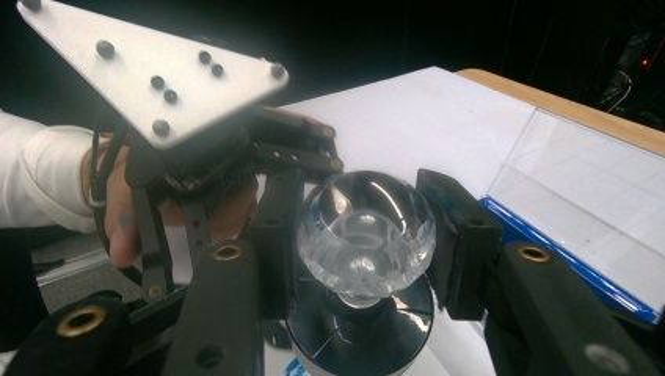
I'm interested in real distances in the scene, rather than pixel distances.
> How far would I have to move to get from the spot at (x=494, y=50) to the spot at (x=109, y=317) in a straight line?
161.5 centimetres
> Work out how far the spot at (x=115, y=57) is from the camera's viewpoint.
12.3 centimetres
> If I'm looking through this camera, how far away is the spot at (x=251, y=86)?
13.8 centimetres
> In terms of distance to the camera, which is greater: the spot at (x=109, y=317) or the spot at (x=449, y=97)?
the spot at (x=449, y=97)
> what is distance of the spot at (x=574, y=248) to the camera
26.6 centimetres
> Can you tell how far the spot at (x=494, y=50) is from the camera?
138.7 centimetres
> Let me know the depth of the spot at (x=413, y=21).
131.7 centimetres
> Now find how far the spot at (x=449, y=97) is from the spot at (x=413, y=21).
97.3 centimetres
